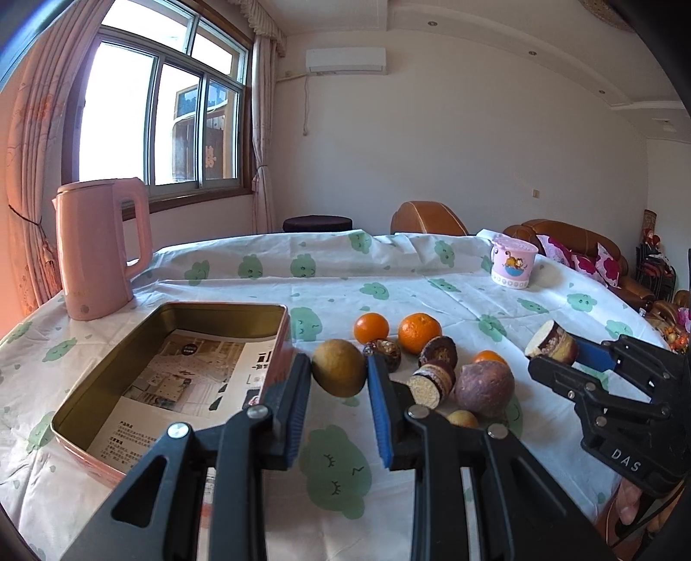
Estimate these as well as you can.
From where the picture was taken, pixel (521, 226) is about 2117 millimetres away.
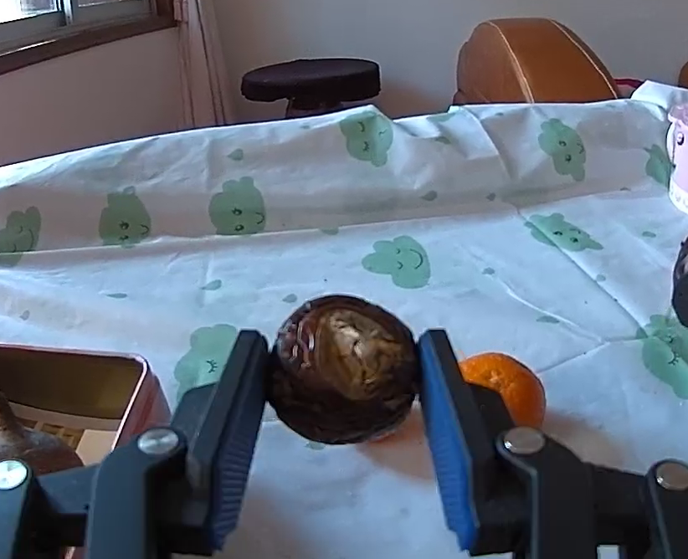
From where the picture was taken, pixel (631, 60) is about 2106 millimetres away.
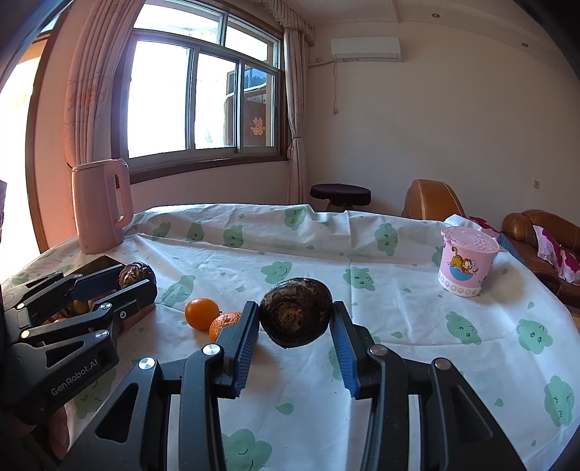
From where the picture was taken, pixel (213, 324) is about 190 millimetres away.
